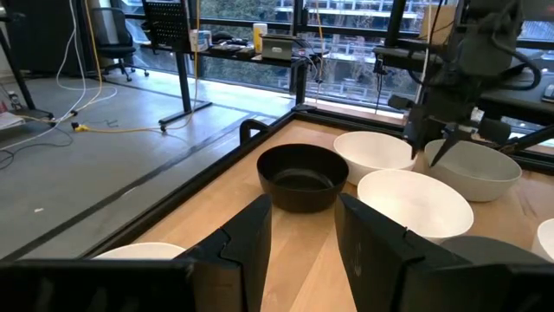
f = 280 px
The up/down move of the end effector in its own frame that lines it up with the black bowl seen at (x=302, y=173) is 161 millimeters down.
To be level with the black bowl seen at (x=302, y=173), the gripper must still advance 416 millimeters.
